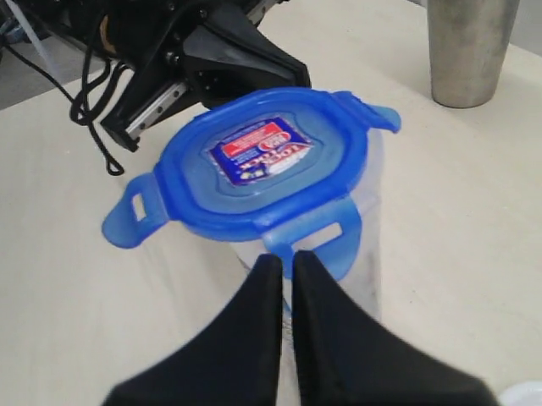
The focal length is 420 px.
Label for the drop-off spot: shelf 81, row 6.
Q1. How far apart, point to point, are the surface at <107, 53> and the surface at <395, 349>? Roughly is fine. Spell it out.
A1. Twenty-five centimetres.

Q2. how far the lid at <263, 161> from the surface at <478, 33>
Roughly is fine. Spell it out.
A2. Thirty centimetres.

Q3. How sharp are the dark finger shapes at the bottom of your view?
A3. Blurry and out of focus

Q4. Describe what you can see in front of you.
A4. A black robotic gripper with a loose cable is at the upper left, next to a blue plastic lid with a red and blue label, on a clear container. They are over a pale, plain surface, with a metal cylinder near the top right. Dark, out-of-focus finger shapes rise from the bottom edge, and part of a white object shows in the lower right corner.

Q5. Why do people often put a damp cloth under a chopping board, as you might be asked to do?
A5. It stops the board from sliding around while they cut.

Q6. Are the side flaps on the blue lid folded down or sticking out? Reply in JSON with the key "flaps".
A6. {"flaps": "sticking out"}

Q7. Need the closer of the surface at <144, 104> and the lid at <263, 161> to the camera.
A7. The lid at <263, 161>.

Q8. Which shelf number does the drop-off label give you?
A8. The label gives shelf 81.

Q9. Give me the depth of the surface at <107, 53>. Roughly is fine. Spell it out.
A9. Twenty-six centimetres.

